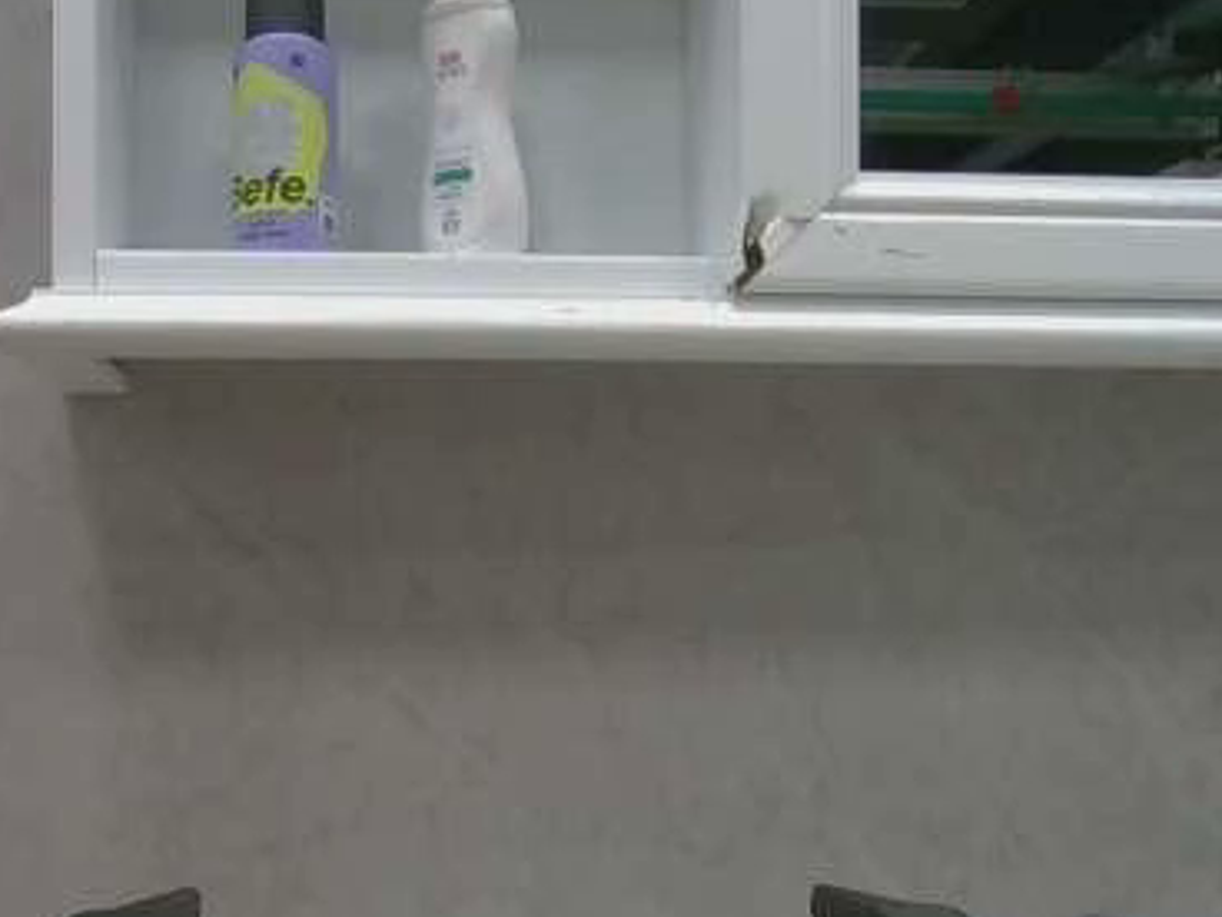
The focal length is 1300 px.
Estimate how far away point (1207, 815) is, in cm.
64.6
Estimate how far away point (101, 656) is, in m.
0.622
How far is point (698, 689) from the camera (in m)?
0.634
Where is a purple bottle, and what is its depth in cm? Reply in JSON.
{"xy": [277, 114], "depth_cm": 53.5}
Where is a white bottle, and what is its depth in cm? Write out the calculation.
Position in the image: (469, 48)
Edges: (430, 89), (513, 89)
Size in the image = 513 - 430 = 83 px
Real size ≈ 3.5 cm
Distance from the camera = focal length · real size / size in the image = 1300 · 3.5 / 83 = 54.8 cm
